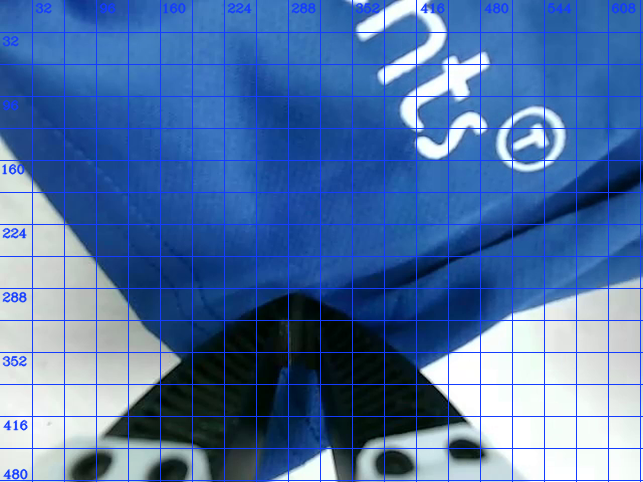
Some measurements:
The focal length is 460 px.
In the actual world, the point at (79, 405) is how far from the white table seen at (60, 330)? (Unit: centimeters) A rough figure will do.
3 cm
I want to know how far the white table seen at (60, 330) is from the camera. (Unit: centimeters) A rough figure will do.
11 cm
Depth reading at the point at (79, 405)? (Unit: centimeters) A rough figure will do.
12 cm
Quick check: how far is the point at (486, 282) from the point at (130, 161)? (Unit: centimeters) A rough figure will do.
10 cm
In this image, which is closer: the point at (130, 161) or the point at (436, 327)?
the point at (130, 161)
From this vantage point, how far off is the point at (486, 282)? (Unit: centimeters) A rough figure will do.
13 cm
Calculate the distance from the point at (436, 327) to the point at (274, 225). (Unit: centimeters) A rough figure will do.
5 cm
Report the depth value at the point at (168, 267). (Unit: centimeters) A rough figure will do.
11 cm
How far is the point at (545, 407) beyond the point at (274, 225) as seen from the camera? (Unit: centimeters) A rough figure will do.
3 cm
